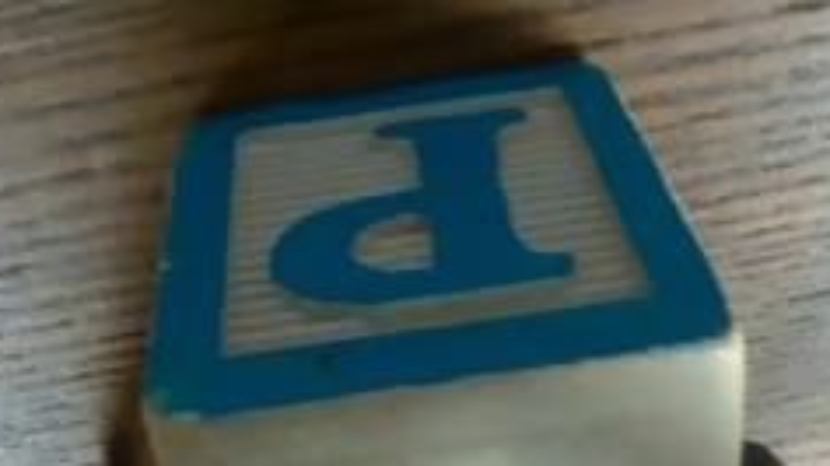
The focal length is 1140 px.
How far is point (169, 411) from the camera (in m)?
0.059
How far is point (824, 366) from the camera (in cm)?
9.6
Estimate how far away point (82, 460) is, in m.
0.095
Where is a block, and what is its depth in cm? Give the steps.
Position in the image: (446, 369)
Opposite edges: (160, 455), (739, 373)
Size in pixels = √((739 - 160)² + (455 - 373)²) = 585 px
True size ≈ 3.1 cm
Depth = focal length · true size / size in pixels = 1140 · 3.1 / 585 = 6.0 cm
